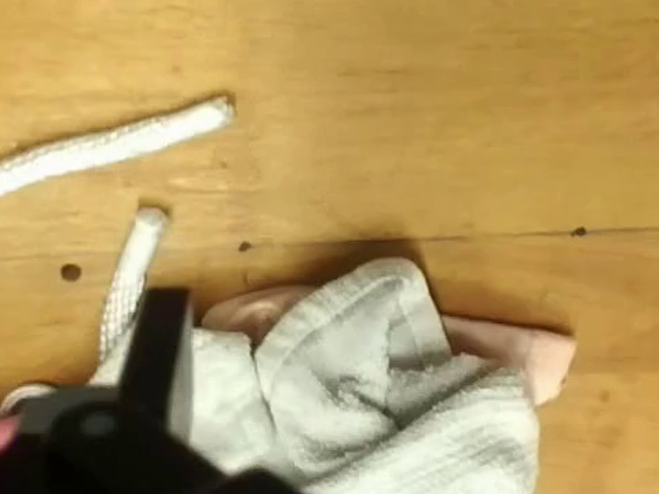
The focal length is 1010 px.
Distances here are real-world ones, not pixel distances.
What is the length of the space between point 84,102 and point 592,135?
207mm

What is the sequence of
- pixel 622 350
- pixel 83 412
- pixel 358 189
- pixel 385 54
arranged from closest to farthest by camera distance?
pixel 83 412 → pixel 385 54 → pixel 358 189 → pixel 622 350

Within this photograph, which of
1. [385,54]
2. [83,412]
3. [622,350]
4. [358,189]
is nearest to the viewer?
[83,412]

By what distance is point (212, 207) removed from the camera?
1.394ft

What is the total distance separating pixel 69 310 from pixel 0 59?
11.9 centimetres

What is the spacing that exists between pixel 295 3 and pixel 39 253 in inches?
6.17

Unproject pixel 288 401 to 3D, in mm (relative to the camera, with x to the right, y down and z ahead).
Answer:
(-17, 62, 410)

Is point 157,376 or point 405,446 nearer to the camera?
point 157,376

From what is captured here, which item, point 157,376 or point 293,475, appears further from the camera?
point 293,475

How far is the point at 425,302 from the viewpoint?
0.436 m

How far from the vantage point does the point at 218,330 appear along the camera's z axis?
436 millimetres

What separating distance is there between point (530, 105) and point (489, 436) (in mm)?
135

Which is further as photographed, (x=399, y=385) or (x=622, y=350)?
(x=622, y=350)

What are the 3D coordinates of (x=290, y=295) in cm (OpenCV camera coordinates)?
(-1.7, 2.0, 43.4)

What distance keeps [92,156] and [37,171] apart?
0.078 ft

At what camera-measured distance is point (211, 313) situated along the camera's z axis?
1.465 ft

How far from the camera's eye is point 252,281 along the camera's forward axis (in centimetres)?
44.4

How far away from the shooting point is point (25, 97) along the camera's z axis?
39.7 cm

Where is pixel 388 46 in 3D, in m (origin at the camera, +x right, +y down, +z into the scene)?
(0.023, -0.079, 0.393)

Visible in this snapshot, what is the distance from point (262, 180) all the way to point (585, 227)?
0.140 m

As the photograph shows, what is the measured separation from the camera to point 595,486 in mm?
509

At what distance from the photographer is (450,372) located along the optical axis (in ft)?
1.383

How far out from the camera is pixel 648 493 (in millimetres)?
513
